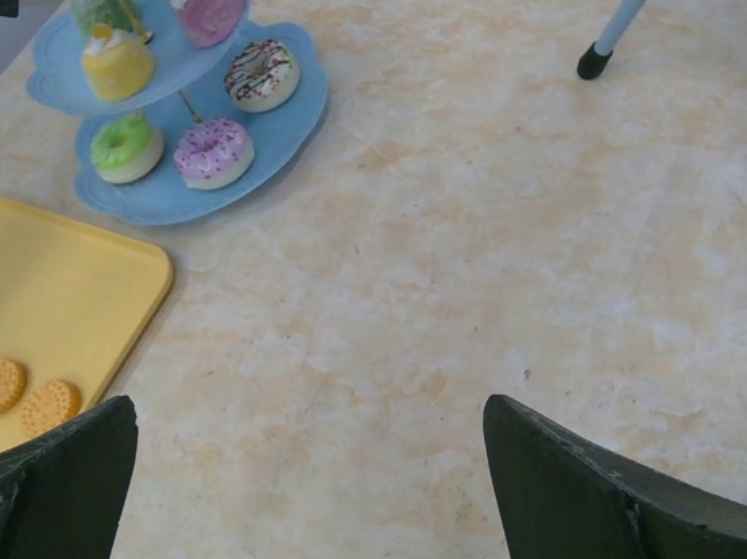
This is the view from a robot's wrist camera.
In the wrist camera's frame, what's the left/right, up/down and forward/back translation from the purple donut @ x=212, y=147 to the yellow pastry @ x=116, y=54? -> left: 0.061 m / up: 0.053 m / back: 0.059 m
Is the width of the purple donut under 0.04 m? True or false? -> false
